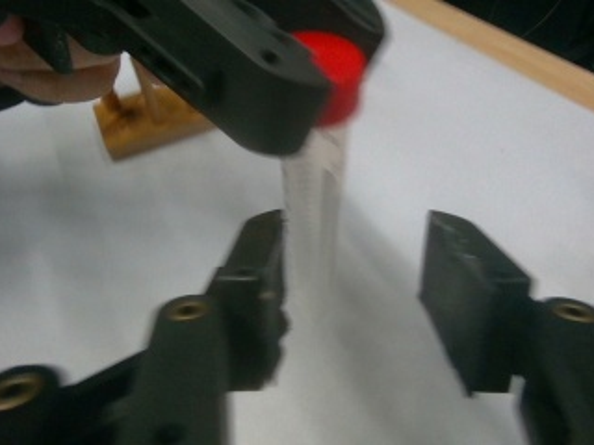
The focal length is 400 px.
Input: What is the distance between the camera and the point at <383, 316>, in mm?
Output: 233
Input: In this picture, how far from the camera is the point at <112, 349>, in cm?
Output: 22.7
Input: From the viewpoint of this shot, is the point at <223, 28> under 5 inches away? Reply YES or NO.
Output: YES.
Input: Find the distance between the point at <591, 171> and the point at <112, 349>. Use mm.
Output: 354
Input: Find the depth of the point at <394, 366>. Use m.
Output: 0.214
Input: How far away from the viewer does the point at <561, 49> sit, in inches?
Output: 52.7
